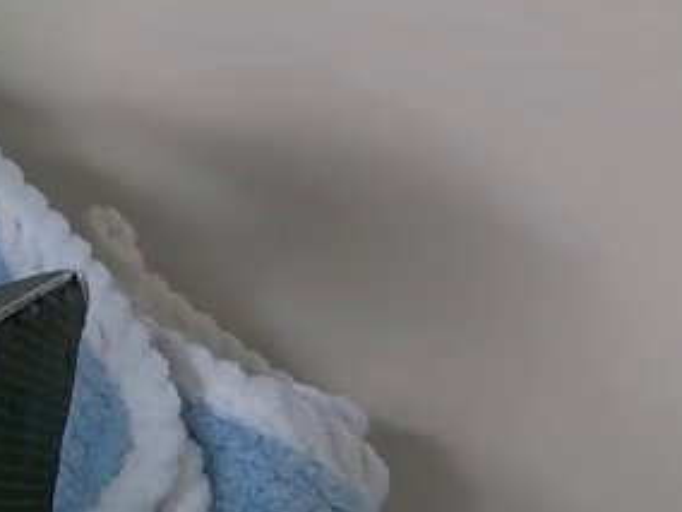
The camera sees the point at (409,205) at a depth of 21 cm.
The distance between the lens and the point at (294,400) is 15 cm.
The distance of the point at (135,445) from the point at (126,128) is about 11 cm.
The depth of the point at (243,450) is 14 cm.
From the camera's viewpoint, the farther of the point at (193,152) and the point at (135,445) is the point at (193,152).
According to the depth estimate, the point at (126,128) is 23 cm from the camera.
